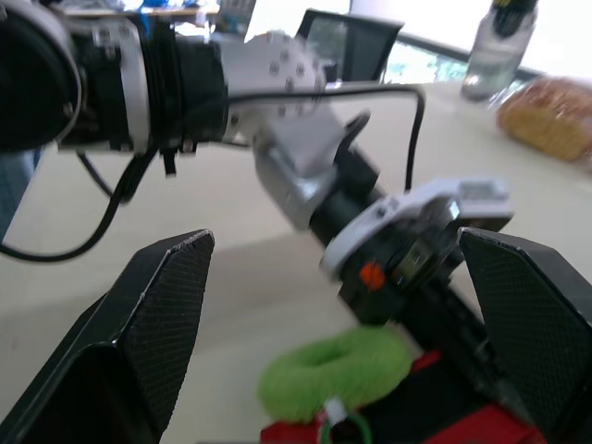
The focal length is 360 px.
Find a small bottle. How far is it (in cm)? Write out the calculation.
Location: (506, 28)
Opposite edges: (476, 41), (522, 56)
Size in pixels = sqrt((522 - 476)^2 + (56 - 41)^2) = 48 px
Physical size ≈ 7.9 cm
Distance = focal length * physical size / size in pixels = 360 * 7.9 / 48 = 59.2 cm
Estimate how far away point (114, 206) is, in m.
0.219
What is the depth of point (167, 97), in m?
0.189
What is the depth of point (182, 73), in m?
0.191
